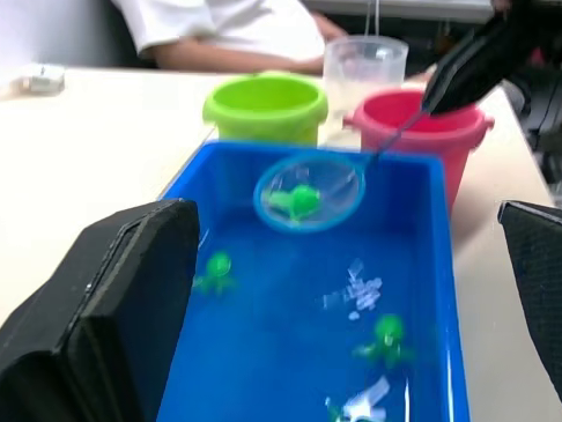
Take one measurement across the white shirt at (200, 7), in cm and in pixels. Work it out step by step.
Actual span: about 37.8 cm
Endpoints: (116, 4), (308, 12)
Span in the image = sqrt((308 - 116)^2 + (12 - 4)^2) = 192 px
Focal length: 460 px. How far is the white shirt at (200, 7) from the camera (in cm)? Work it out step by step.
Distance = focal length * actual span / span in the image = 460 * 37.8 / 192 = 90.6 cm
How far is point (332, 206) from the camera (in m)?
0.289
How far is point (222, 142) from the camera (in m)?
0.350
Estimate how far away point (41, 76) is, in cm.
64.5
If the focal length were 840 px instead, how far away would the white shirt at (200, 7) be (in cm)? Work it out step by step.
Distance = focal length * actual span / span in the image = 840 * 37.8 / 192 = 165.4 cm
